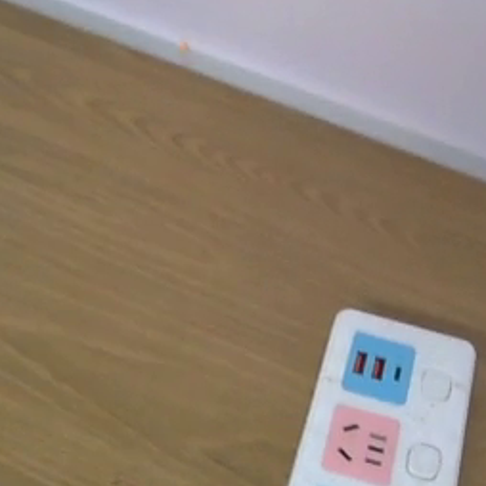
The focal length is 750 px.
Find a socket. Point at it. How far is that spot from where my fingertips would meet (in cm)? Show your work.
Where the fingertips would meet: at (335, 447), depth ≈ 9.6 cm
Socket: at (360, 444), depth ≈ 36.6 cm
Forward = object depth − fingertip depth = 36.6 − 9.6 = 27.0 cm
Right of the fingertips ≈ 1.3 cm
Down from the fingertips ≈ 9.2 cm
Distance = √(forward² + right² + down²) = √(27.0² + 1.3² + 9.2²) = 28.6 cm
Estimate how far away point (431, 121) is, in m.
0.525
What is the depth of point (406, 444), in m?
0.369
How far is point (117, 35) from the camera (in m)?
0.559
